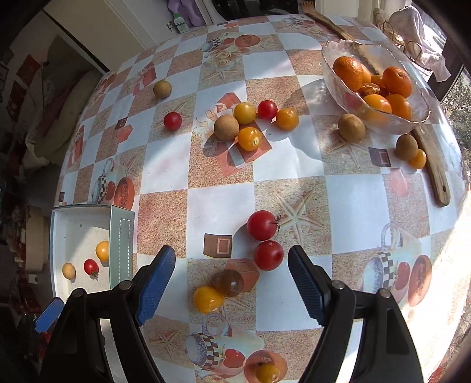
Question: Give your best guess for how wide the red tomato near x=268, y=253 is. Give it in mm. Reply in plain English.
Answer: Side to side, the width of the red tomato near x=268, y=253 is about 22 millimetres.

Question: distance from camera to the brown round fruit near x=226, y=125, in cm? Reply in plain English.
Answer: Looking through the camera, the brown round fruit near x=226, y=125 is about 15.3 centimetres away.

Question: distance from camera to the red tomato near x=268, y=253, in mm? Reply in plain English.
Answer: Relative to the camera, the red tomato near x=268, y=253 sits at a depth of 126 millimetres.

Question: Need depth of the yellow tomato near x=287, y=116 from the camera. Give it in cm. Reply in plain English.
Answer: From the lens, the yellow tomato near x=287, y=116 is about 14.3 centimetres away.

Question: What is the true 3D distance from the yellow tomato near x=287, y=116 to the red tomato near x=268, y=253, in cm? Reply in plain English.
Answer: The vector from the yellow tomato near x=287, y=116 to the red tomato near x=268, y=253 has a length of 11.7 centimetres.

